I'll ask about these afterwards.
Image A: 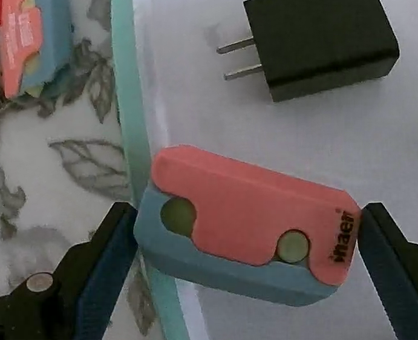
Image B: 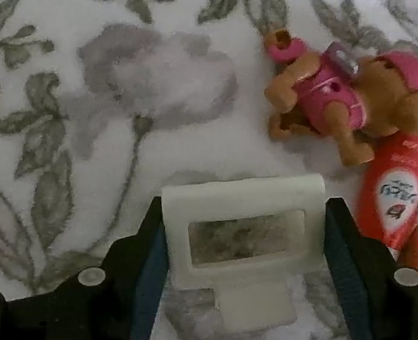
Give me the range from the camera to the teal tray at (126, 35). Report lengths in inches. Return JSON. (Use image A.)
{"answer_in": 6}

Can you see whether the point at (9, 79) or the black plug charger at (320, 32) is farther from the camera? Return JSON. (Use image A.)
{"answer": "point at (9, 79)"}

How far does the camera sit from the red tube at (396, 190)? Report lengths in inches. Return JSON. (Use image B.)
{"answer_in": 6}

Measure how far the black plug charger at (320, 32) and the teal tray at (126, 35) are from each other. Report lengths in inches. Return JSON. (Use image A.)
{"answer_in": 3}

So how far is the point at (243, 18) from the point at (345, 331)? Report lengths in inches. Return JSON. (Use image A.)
{"answer_in": 6}

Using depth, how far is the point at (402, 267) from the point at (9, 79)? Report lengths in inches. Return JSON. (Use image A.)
{"answer_in": 7}

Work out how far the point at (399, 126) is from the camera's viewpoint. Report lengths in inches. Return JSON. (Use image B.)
{"answer_in": 5}

